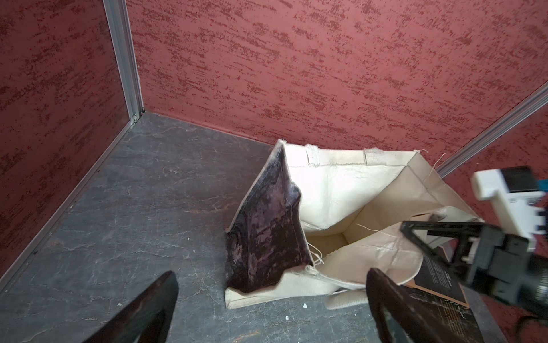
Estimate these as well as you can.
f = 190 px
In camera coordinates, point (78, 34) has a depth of 15.1 inches.
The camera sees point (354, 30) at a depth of 19.0 inches.
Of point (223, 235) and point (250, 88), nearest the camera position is point (223, 235).
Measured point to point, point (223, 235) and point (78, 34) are 19.2 inches apart.
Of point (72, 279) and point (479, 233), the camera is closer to point (479, 233).
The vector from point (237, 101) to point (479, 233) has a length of 23.7 inches.
